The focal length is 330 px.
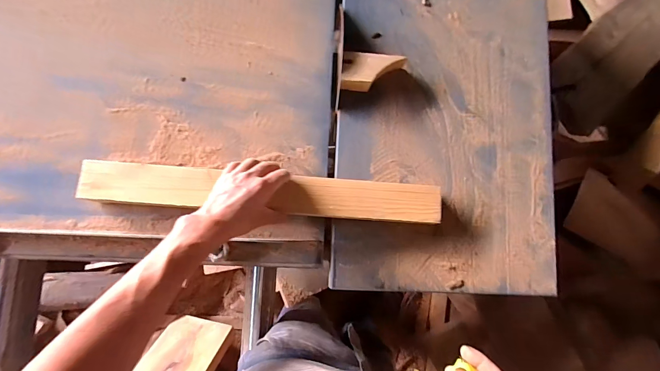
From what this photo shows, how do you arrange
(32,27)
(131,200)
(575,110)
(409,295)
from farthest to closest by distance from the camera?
(409,295)
(575,110)
(32,27)
(131,200)

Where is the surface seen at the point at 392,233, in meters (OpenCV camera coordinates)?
(0.109, 0.082, 0.562)

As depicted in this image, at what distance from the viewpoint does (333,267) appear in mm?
548

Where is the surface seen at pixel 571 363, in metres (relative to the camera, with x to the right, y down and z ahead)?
(0.658, 0.485, 0.886)

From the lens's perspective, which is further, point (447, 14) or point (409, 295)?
point (409, 295)

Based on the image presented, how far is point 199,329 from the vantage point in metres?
1.063

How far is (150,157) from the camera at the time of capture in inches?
21.32

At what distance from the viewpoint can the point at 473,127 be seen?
598 mm

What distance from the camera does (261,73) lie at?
57.8 cm

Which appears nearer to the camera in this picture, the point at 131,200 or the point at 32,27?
the point at 131,200

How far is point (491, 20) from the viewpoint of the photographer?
2.074 feet

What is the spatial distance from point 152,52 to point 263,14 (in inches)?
8.12

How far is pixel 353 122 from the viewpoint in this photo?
0.585m

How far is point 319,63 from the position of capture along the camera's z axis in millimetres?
587

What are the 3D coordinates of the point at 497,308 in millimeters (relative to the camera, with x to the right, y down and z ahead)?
(527, 386, 1022)

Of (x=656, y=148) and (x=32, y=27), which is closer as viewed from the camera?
(x=32, y=27)

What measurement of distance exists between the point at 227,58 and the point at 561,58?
2.804 ft

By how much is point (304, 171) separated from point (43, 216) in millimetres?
416

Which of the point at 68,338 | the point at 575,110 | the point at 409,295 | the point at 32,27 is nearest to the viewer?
the point at 68,338

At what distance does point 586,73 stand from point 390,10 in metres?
0.605

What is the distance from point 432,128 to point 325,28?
10.51 inches

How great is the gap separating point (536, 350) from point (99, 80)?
1.239 metres

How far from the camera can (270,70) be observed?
1.902ft
